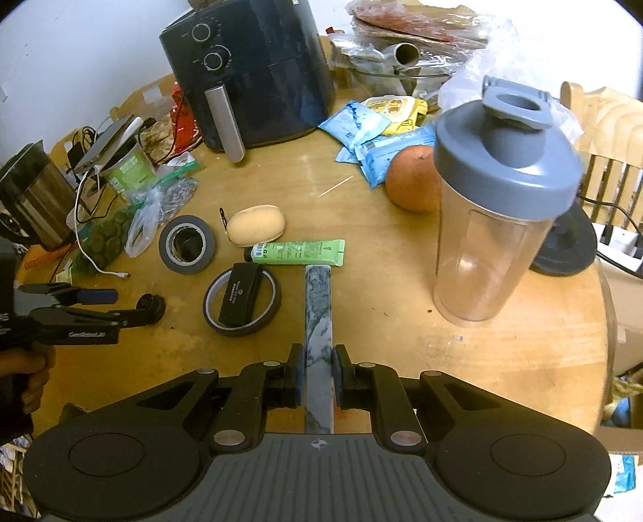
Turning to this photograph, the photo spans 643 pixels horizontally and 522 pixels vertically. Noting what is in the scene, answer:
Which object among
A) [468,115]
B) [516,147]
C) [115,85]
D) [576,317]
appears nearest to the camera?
[516,147]

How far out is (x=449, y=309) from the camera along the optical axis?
24.6 centimetres

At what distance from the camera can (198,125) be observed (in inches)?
19.36

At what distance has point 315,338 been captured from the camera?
13.5cm

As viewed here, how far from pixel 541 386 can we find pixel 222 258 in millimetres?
377

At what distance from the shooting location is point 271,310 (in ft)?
0.97

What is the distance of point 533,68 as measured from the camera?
263 millimetres

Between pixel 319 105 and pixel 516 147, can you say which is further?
pixel 319 105

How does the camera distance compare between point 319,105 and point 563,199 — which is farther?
point 319,105

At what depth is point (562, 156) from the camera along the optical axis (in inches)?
4.11

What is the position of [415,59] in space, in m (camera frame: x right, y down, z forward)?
(0.122, -0.278, 0.292)

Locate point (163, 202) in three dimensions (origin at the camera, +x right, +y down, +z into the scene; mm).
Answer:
(-260, -130, 448)

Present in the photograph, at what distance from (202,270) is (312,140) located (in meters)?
0.29

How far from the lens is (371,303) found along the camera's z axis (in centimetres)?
28.8

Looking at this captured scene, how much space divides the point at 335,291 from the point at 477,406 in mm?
238

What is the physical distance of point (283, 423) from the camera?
23.7cm

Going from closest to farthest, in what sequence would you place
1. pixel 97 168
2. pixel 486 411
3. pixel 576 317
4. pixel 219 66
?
pixel 486 411
pixel 576 317
pixel 219 66
pixel 97 168

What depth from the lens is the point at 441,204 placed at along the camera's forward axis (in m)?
0.18

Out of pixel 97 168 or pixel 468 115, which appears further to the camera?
pixel 97 168

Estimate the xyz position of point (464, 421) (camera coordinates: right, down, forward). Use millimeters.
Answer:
(34, 33, 59)

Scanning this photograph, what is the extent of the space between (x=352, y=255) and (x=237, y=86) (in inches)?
13.08

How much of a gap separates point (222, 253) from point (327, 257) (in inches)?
5.69

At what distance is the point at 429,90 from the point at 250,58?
0.949 feet
